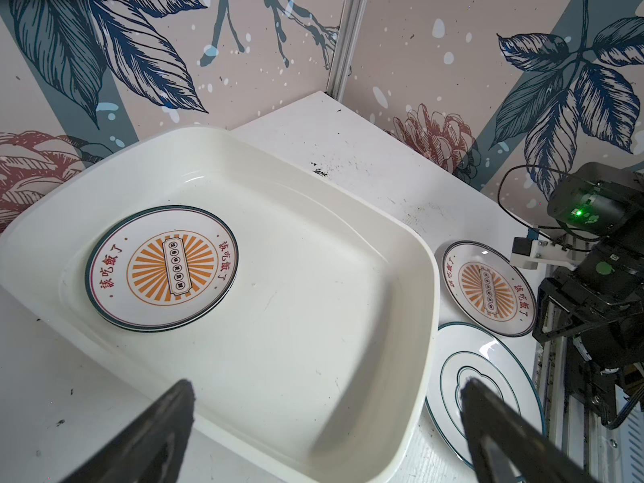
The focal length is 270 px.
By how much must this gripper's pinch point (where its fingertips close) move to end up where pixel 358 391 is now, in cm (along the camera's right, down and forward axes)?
(4.6, 13.0, 25.5)

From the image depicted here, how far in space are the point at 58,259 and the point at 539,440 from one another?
45.2 cm

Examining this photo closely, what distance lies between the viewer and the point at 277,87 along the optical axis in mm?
657

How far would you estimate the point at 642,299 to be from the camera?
1.159 ft

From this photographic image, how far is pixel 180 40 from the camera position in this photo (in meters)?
0.43

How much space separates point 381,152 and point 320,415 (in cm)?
55.6

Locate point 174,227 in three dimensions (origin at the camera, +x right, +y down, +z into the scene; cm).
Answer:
(-22.0, -2.0, 40.8)

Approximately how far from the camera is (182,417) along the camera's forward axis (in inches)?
3.51

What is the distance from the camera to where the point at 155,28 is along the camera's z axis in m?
0.40

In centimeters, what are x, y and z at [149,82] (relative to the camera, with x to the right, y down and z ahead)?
(-27.4, -23.7, 43.3)

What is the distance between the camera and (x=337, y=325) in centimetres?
39.2

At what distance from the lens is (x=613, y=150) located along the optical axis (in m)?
0.53

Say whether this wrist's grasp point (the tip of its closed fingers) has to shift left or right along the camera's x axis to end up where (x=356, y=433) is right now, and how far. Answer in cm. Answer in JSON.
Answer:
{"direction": "right", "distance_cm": 3.9}

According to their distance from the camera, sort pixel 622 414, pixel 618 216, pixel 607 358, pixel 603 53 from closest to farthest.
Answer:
pixel 618 216 < pixel 622 414 < pixel 607 358 < pixel 603 53

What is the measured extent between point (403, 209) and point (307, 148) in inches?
9.89

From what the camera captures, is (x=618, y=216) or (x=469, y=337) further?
(x=469, y=337)

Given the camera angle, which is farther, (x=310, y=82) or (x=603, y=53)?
(x=310, y=82)

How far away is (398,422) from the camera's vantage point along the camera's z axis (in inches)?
10.91

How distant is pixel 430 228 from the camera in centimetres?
56.1

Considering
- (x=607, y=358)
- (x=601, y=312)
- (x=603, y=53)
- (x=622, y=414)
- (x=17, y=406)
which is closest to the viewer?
(x=17, y=406)

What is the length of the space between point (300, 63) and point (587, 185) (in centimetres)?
62.8

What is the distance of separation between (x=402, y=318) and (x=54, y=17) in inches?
22.10

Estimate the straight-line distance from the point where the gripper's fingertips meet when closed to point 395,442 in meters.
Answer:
0.22

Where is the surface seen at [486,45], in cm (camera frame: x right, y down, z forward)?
(34.7, -38.6, 55.6)

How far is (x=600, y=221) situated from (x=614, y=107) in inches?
14.18

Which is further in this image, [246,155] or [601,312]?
[246,155]

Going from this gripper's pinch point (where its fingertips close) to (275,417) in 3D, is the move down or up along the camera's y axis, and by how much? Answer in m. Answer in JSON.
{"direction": "down", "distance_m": 0.139}
